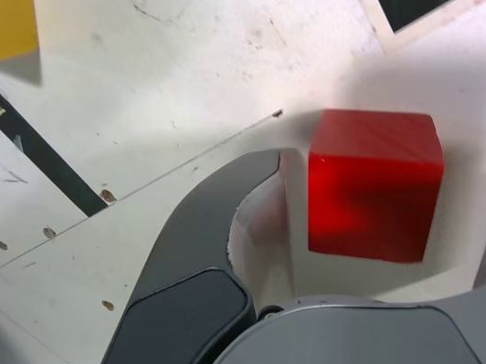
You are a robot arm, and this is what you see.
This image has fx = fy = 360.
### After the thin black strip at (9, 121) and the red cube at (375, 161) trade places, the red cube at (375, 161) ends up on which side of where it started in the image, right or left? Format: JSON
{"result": "left"}

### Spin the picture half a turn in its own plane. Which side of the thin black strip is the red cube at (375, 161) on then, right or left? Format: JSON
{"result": "left"}

